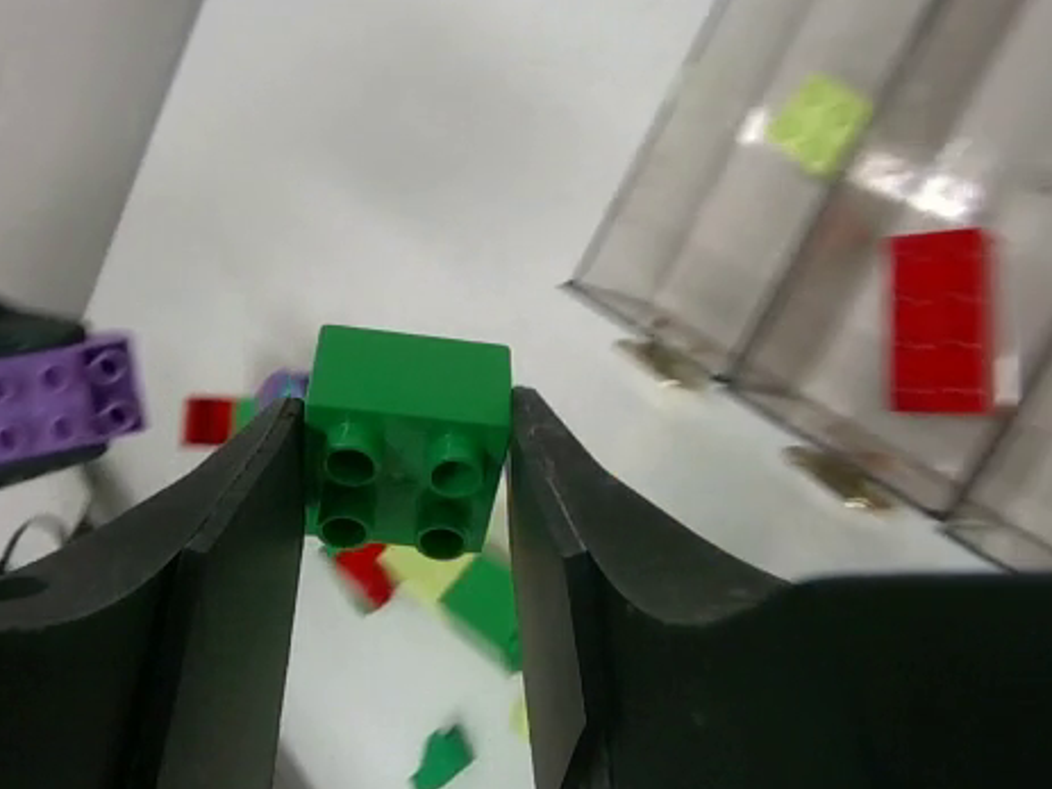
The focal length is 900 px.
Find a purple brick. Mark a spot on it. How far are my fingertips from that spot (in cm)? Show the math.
Where the fingertips would meet: pixel (409, 411), depth: about 14.9 cm
Purple brick: pixel (55, 401), depth: about 27.5 cm
Forward = object depth - fingertip depth = 27.5 - 14.9 = 12.6 cm
Right of the fingertips: about -11.3 cm
Down from the fingertips: about 1.3 cm
Straight-line distance = sqrt(forward^2 + right^2 + down^2) = sqrt(12.6^2 + (-11.3)^2 + 1.3^2) = 17.0 cm
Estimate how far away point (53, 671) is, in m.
0.051
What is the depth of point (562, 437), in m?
0.118
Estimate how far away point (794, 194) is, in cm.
37.2
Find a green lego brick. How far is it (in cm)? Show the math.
Location: (407, 412)
Opposite edges: (392, 541), (416, 338)
Apparent span = sqrt((416 - 392)^2 + (541 - 338)^2) = 204 px
True span: about 3.3 cm
Distance from the camera = focal length * true span / apparent span = 900 * 3.3 / 204 = 14.6 cm
